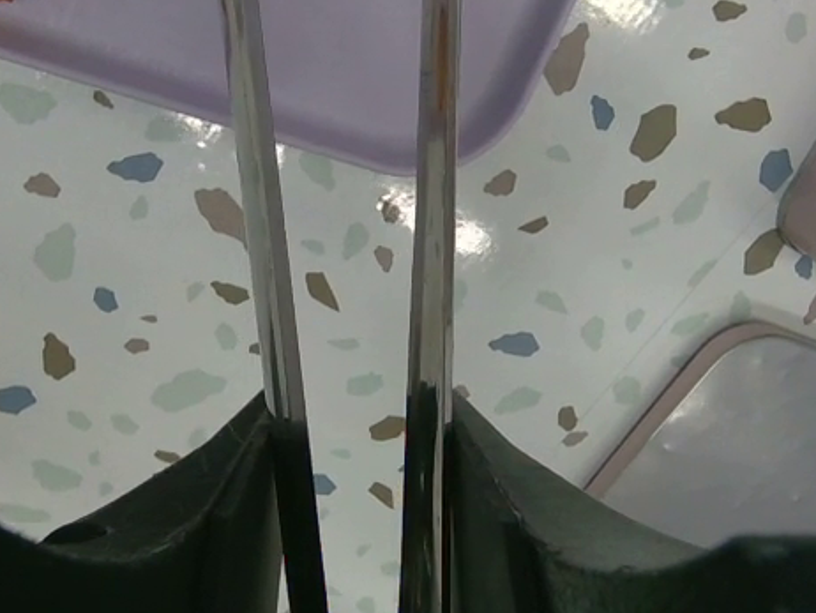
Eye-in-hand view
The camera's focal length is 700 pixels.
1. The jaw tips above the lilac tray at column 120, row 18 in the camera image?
No.
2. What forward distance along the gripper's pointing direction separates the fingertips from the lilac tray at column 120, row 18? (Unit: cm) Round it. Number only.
10
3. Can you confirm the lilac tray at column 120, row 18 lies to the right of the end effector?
No.
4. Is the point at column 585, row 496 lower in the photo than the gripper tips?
Yes.
